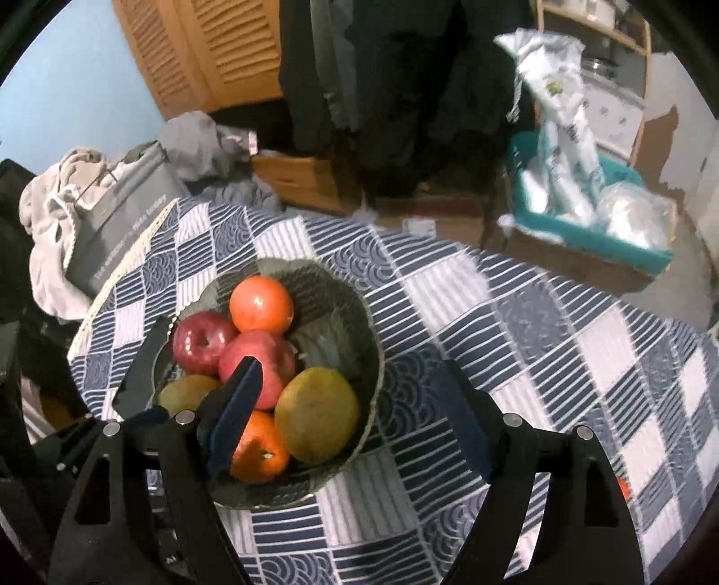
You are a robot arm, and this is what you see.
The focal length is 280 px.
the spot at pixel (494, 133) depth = 39 centimeters.
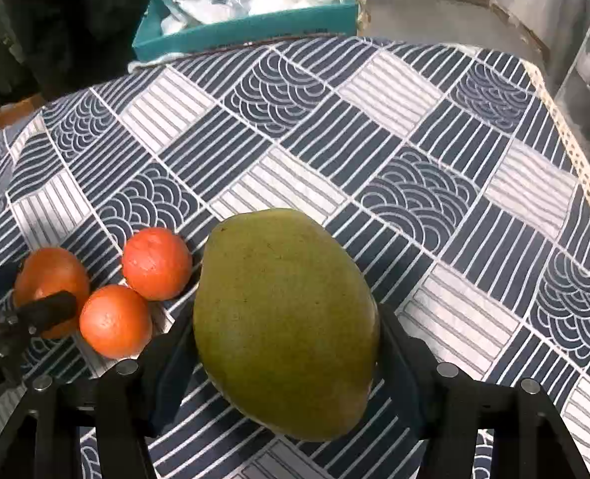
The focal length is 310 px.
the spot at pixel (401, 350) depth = 9 centimeters.
